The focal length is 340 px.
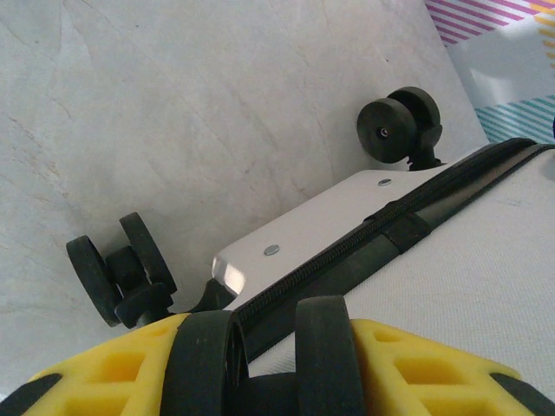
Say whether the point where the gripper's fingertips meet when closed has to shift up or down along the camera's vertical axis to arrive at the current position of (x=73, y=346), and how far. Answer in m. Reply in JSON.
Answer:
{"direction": "down", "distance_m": 0.057}

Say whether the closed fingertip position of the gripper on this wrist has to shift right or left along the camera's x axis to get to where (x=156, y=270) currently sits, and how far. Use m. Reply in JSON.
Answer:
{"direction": "left", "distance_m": 0.073}

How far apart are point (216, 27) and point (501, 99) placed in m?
0.329

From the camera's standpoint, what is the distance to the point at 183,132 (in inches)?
9.63

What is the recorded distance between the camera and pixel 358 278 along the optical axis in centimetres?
14.9

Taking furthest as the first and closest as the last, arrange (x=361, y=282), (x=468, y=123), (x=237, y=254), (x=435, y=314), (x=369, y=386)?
(x=468, y=123) > (x=237, y=254) > (x=361, y=282) > (x=435, y=314) > (x=369, y=386)

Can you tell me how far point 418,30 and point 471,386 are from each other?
0.373 m

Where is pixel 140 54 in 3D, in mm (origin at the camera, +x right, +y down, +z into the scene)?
(-89, -104, 226)

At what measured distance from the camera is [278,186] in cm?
28.6

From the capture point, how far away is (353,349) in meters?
0.069

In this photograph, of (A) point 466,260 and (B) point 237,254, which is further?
(B) point 237,254

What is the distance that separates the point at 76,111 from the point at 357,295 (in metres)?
0.199

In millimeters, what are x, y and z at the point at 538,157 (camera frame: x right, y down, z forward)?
(145, -28, 184)

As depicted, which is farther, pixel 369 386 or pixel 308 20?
pixel 308 20

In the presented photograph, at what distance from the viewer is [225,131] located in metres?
0.259

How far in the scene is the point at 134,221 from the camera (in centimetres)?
22.0

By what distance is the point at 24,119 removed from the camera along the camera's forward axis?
0.200m

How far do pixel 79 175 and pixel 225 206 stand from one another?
0.333 feet

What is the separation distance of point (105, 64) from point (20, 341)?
0.601 ft

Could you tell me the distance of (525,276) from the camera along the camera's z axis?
0.116m

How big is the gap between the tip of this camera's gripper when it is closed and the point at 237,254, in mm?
148

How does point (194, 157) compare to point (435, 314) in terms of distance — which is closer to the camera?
point (435, 314)

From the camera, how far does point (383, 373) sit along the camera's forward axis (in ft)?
0.208

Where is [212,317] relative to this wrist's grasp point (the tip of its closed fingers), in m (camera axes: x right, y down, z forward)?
(-0.016, -0.008, -0.009)

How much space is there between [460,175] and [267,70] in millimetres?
164

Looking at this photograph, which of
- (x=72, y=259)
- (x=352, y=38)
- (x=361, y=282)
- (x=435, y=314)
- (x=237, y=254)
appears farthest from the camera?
(x=352, y=38)

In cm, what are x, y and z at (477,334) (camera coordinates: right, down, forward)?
(6.3, 3.8, 10.4)
